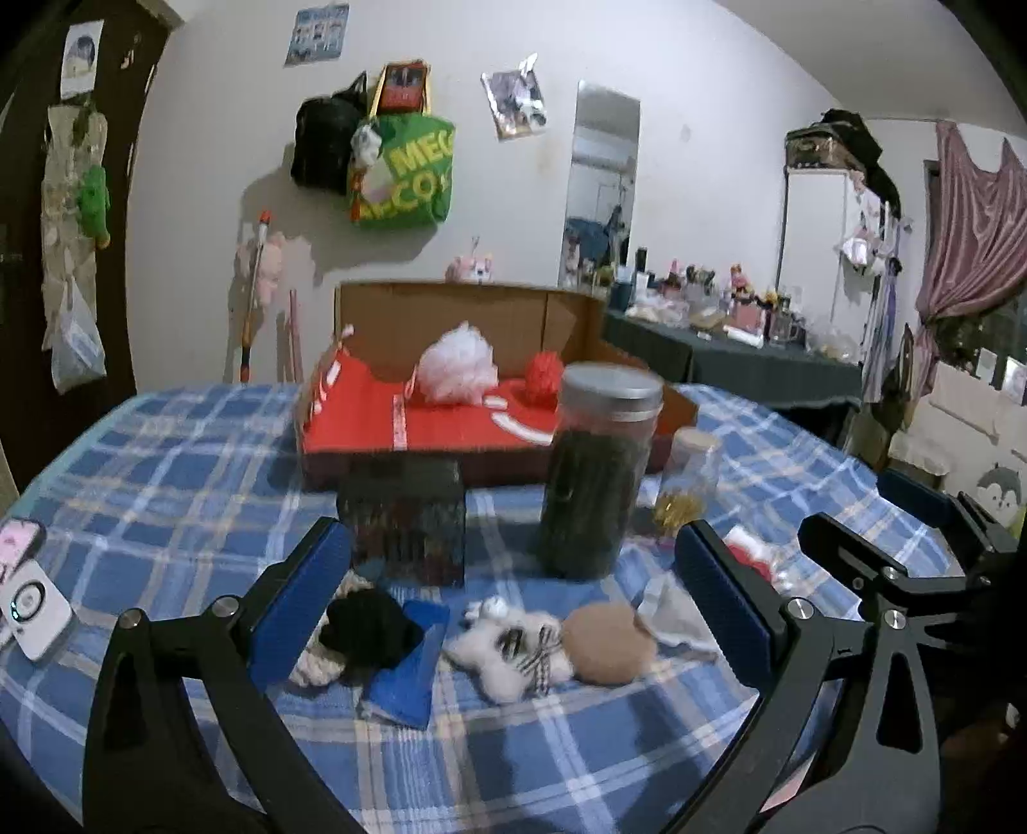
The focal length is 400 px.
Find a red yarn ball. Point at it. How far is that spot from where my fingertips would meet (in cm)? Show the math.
Where the fingertips would meet: at (509, 512), depth ~ 13.1 cm
Red yarn ball: at (543, 374), depth ~ 49.3 cm
Ahead = object depth - fingertip depth = 49.3 - 13.1 = 36.2 cm
Right of the fingertips ~ 4.2 cm
Down from the fingertips ~ -7.8 cm
Total distance = sqrt(ahead**2 + right**2 + down**2) = sqrt(36.2**2 + 4.2**2 + (-7.8)**2) = 37.3 cm
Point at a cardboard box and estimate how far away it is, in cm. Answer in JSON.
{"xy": [393, 317], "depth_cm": 49.6}
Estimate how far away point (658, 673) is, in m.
0.17
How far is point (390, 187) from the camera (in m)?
1.02
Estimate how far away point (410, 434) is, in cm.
38.6
